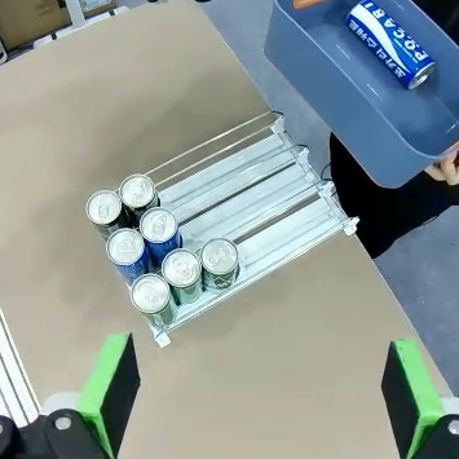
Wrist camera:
Q1. Width across the blue beverage can seen at (159, 226), please.
Options: 7.7 centimetres | 13.2 centimetres | 22.6 centimetres | 4.5 centimetres
A1. 4.5 centimetres

Q2. What distance is the rectangular plastic tub from the camera at?
Options: 31.6 centimetres | 52.0 centimetres
A2. 52.0 centimetres

Q3. What would the blue beverage can seen at (159, 226) measure tip to tip?
Options: 6.4 centimetres | 4.2 centimetres | 1.8 centimetres | 2.8 centimetres
A3. 6.4 centimetres

Q4. Looking at this photo, what's the depth of the blue beverage can seen at (159, 226)?
Options: 61.7 centimetres | 129.7 centimetres
A4. 61.7 centimetres

